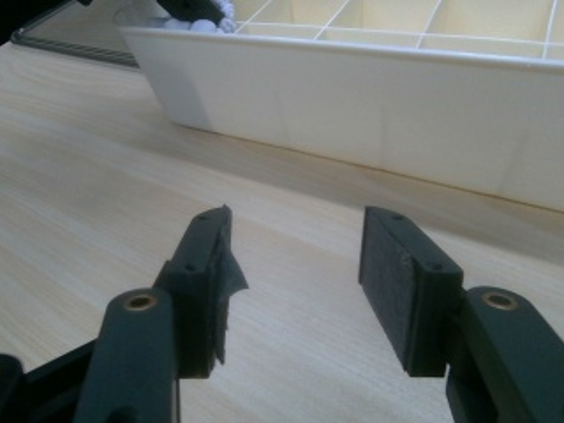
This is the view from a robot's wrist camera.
How far is the spot at pixel x=43, y=249 from where the picture was taken?
1) 106.2 cm 2) 22.3 cm 3) 37.6 cm 4) 63.2 cm
2)
camera to the spot at pixel x=127, y=249 distance pls
1) 21.4 cm 2) 9.8 cm
1)
Looking at this photo, what's the depth of the spot at pixel x=304, y=339?
1) 16.8 cm 2) 32.4 cm 3) 62.5 cm 4) 8.7 cm
1)
Tell me the distance from the viewpoint to the spot at pixel x=485, y=231.
1) 33.0 cm 2) 10.6 cm 3) 18.7 cm
3)
